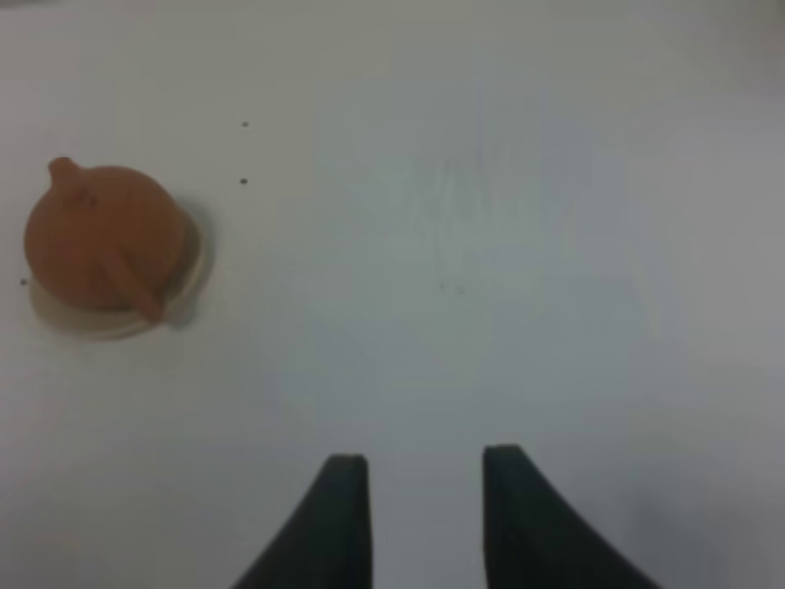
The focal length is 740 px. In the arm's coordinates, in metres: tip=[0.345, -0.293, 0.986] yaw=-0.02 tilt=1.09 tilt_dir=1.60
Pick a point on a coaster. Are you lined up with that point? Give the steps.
Coaster: pixel (77, 319)
Going straight down, the gripper lands: below the image
Gap right in the image ≈ -0.206 m
Gap up in the image ≈ 0.229 m
Image right, in the arm's axes = (cos(yaw), sin(yaw)) = (cos(-0.02), sin(-0.02)) = (1.000, -0.020)
Image up, in the arm's axes = (-sin(yaw), cos(yaw)) = (0.020, 1.000)
Move = gap right × image right + gap up × image up = -0.206 × (1.000, -0.020) + 0.229 × (0.020, 1.000) = (-0.201, 0.233) m
Goal = tip + move = (0.345, -0.293) + (-0.201, 0.233) = (0.144, -0.060) m
Distance to move = √((-0.201)² + 0.233²) = 0.308 m
Lined up (within 0.02 m)? 0.308 ≥ 0.02, so no
